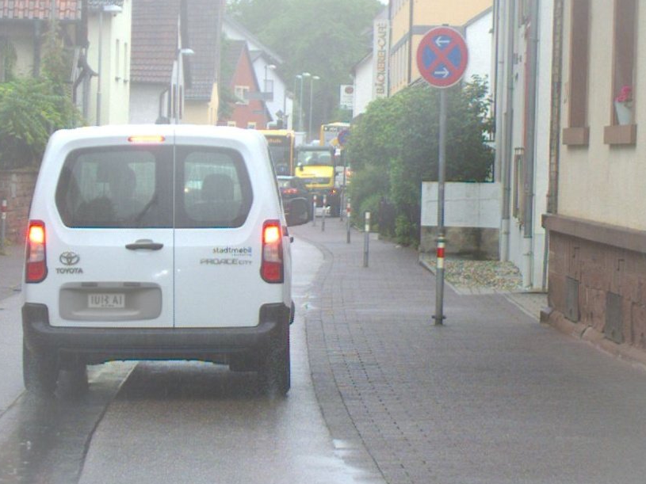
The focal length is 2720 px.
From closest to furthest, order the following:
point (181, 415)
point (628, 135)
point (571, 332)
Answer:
1. point (181, 415)
2. point (628, 135)
3. point (571, 332)

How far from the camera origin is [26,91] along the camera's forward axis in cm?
4945

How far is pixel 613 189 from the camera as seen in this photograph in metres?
24.5

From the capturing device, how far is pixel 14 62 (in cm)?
5207

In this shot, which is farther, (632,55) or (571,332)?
(571,332)

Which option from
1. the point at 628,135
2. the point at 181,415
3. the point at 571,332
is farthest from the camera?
the point at 571,332

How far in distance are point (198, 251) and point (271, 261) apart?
1.55 feet

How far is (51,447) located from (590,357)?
20.4 ft

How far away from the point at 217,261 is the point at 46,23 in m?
35.1

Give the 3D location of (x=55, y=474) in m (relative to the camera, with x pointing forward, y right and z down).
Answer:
(17.29, -1.71, 1.48)

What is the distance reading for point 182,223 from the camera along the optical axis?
56.8 ft

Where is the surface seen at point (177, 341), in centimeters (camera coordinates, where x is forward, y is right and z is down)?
(1723, -92, 62)

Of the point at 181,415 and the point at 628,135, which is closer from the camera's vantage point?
the point at 181,415

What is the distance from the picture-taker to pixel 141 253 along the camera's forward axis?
17238 millimetres

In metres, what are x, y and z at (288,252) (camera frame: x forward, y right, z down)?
(17.30, -0.22, 0.06)

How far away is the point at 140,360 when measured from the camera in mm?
18054

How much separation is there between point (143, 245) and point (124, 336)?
1.92ft

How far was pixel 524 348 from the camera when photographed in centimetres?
2301

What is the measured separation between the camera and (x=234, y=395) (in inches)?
687

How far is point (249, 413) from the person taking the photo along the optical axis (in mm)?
17169

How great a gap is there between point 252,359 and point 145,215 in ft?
3.75

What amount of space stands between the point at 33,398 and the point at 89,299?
74cm
